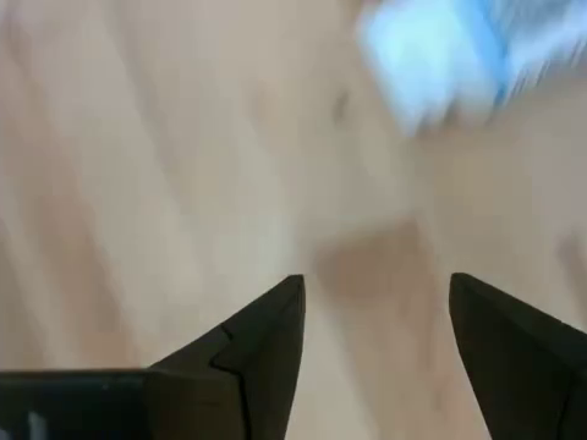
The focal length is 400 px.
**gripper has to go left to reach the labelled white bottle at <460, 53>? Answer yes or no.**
no

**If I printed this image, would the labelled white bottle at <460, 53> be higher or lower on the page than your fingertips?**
higher

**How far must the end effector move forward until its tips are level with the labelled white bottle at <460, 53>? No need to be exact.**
6 centimeters

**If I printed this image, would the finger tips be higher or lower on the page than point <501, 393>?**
higher

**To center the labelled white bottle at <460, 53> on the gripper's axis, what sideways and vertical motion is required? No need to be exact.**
right 3 centimeters, then up 6 centimeters

